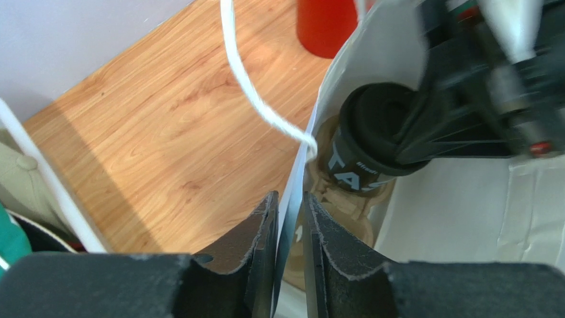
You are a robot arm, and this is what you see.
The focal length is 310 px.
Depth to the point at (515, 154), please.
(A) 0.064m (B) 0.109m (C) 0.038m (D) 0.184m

(D)

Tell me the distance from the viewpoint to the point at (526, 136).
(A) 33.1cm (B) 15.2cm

(B)

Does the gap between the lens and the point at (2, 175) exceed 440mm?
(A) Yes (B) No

(B)

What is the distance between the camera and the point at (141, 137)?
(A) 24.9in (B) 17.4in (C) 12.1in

(B)

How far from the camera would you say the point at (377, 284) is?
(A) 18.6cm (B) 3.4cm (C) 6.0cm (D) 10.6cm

(B)

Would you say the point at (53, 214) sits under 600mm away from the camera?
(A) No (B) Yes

(B)

